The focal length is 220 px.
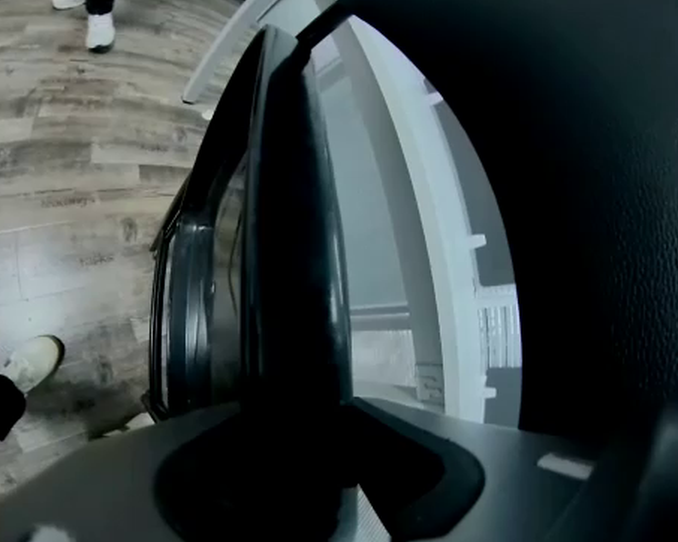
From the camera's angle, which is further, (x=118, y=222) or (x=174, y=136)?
(x=174, y=136)

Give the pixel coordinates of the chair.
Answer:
(288, 240)

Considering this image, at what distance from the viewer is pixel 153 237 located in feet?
1.921

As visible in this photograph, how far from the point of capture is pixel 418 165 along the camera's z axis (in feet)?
0.924

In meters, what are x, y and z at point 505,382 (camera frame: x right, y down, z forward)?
(0.642, 0.405, 0.701)

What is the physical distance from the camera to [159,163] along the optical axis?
0.621 m

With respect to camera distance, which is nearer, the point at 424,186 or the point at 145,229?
the point at 424,186

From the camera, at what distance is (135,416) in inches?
16.60

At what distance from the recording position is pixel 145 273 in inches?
21.72

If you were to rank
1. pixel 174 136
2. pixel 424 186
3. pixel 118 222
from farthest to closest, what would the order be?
pixel 174 136, pixel 118 222, pixel 424 186

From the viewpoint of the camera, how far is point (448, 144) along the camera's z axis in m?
0.721

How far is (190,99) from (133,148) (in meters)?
0.347

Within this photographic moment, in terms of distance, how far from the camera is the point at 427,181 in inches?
11.01

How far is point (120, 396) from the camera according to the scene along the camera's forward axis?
40.9 cm

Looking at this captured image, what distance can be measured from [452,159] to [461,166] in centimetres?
4.1

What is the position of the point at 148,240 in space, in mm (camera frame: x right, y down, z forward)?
(-604, -112, 574)

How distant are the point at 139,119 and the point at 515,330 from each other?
1.566m

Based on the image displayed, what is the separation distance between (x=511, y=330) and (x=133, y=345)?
1.255m
